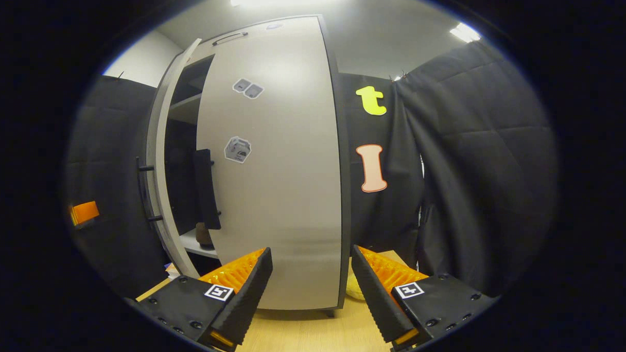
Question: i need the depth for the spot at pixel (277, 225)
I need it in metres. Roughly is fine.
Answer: 0.26 m

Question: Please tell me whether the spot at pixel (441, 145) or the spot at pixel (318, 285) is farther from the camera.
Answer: The spot at pixel (441, 145)

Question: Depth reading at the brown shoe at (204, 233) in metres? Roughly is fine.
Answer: 0.31 m

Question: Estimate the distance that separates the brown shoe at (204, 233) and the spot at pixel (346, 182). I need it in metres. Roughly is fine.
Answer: 0.36 m

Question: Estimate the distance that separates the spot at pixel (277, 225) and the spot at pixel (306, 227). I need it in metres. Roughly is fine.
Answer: 0.05 m

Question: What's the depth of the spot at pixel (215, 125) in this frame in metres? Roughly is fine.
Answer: 0.23 m

